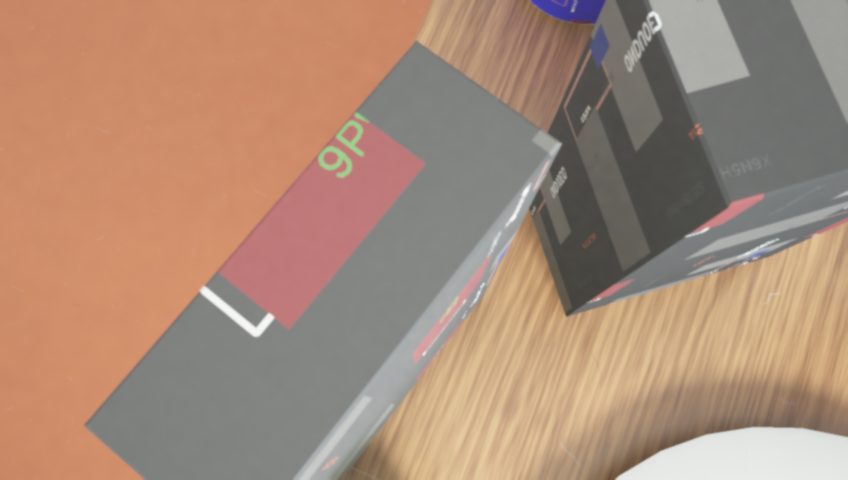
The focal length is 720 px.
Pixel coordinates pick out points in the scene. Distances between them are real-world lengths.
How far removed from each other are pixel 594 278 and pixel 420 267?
141mm

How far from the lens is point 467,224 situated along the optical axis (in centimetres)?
13.7

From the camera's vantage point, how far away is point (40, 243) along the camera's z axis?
4.120ft

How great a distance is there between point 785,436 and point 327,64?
116.7cm

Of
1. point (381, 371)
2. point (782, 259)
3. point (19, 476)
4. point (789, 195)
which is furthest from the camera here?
point (19, 476)

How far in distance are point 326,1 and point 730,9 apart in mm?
1298

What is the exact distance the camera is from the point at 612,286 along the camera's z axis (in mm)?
244

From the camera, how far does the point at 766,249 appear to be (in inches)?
11.13

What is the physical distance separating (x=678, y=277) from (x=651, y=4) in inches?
6.10

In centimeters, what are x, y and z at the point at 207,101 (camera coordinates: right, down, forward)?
(-39.9, -25.5, 131.9)

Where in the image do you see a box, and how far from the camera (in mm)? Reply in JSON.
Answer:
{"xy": [337, 289], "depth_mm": 134}

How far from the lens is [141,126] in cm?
130.7

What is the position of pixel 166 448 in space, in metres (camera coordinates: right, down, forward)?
(-0.046, 0.037, 0.127)

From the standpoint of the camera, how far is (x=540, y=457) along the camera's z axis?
308mm

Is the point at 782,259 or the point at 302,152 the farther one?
the point at 302,152

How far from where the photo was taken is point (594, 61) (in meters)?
0.20

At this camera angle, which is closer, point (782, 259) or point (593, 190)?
point (593, 190)

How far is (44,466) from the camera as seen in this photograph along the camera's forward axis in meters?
1.17
